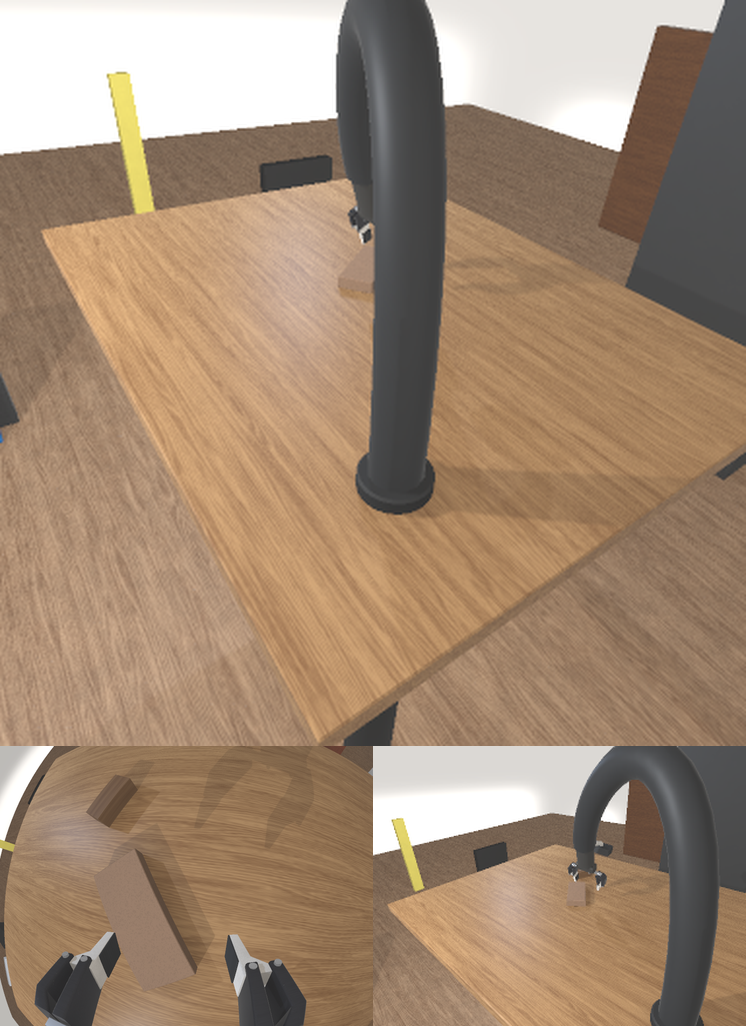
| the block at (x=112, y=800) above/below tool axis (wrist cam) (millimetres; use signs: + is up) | 125 |
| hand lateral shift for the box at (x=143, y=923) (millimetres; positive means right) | -33 |
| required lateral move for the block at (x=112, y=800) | left |
